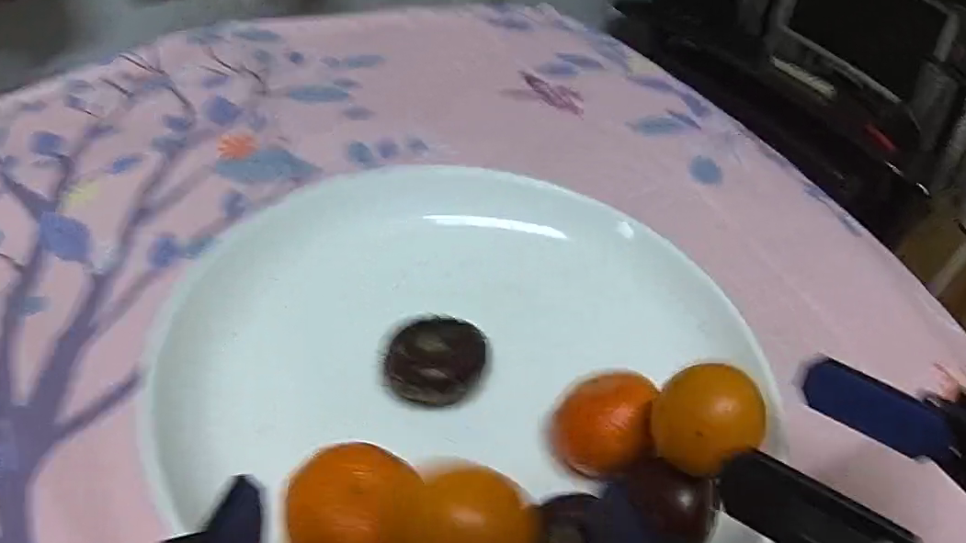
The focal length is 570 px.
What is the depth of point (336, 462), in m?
0.165
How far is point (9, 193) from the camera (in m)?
0.301
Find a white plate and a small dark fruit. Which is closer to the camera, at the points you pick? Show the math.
White plate: pixel (270, 337), depth ≈ 24.0 cm
Small dark fruit: pixel (434, 357), depth ≈ 21.7 cm
Compare the depths: 21.7 < 24.0
Closer to the camera: small dark fruit
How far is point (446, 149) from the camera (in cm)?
36.7
